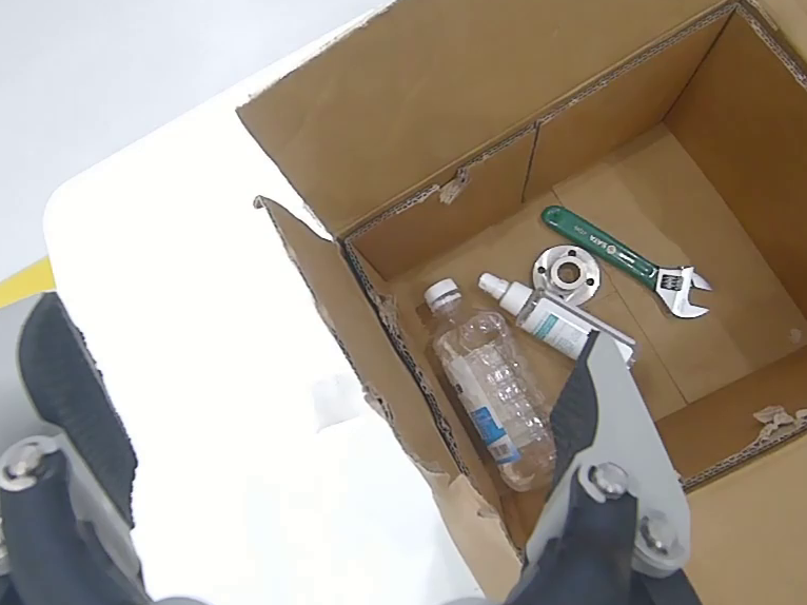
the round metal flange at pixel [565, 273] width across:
0.059 m.
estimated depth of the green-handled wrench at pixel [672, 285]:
0.426 m.
